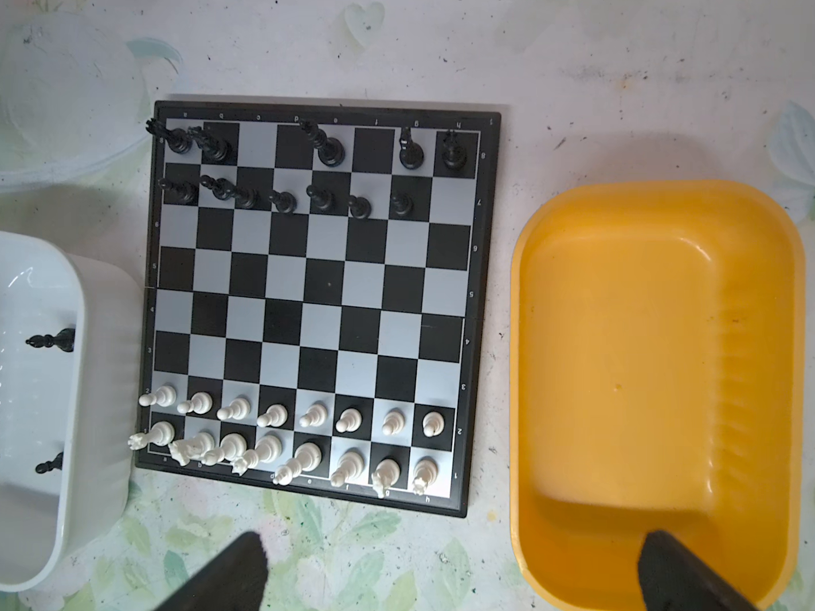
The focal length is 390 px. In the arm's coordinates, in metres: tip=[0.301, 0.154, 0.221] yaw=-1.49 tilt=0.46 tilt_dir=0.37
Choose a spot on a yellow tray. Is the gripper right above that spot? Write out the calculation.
Yellow tray: pixel (657, 356)
Spot straight below the gripper: (487, 392)
Gap right in the image: about 0.126 m
Gap up in the image: about 0.028 m
Image right, in the arm's axes = (cos(yaw), sin(yaw)) = (cos(-1.49), sin(-1.49)) = (0.081, -0.997)
Image up, in the arm's axes = (-sin(yaw), cos(yaw)) = (0.997, 0.081)
Move = gap right * image right + gap up * image up = 0.126 * (0.081, -0.997) + 0.028 * (0.997, 0.081) = (0.038, -0.123) m
Goal = tip + move = (0.301, 0.154) + (0.038, -0.123) = (0.339, 0.031) m
Distance to move = sqrt(0.038^2 + (-0.123)^2) = 0.129 m
Lined up (within 0.02 m)? 0.129 >= 0.02, so no
